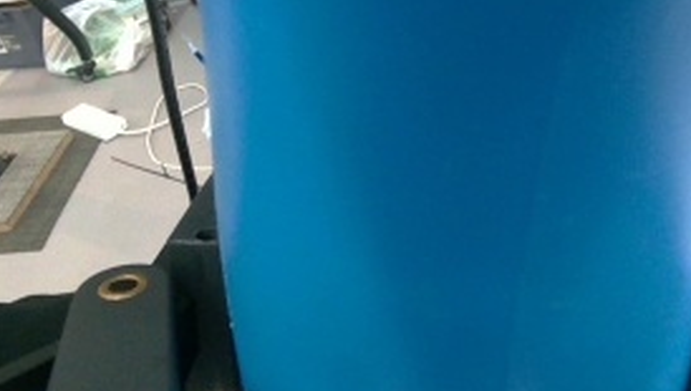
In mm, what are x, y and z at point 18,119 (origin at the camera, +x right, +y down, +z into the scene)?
(-1152, -268, 1926)

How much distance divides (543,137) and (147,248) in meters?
1.44

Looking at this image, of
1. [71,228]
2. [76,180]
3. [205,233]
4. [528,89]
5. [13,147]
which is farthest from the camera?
[13,147]

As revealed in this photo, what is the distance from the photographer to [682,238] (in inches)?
2.04

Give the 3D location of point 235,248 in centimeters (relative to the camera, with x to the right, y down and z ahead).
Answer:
(-1.2, 0.6, 6.2)

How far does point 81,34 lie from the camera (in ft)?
6.75

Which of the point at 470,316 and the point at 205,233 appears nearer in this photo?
the point at 470,316

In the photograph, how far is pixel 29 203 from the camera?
60.96 inches

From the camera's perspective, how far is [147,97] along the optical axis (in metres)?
2.00

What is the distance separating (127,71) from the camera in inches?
85.67

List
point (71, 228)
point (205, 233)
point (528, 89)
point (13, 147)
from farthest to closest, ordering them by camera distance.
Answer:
point (13, 147) → point (71, 228) → point (205, 233) → point (528, 89)

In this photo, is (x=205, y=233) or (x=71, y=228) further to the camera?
(x=71, y=228)

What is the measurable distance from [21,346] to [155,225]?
1095 mm

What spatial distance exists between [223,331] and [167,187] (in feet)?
5.14

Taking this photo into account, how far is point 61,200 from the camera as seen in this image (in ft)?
5.09

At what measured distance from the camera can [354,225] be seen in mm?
49

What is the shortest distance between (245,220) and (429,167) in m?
0.02

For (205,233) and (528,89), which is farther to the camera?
(205,233)

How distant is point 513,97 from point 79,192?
1.72 m

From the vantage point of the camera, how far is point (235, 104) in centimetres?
5.0

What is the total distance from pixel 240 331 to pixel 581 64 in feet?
0.17

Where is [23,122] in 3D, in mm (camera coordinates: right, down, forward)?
(-1127, -257, 1913)

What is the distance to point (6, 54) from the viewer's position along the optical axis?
2288mm
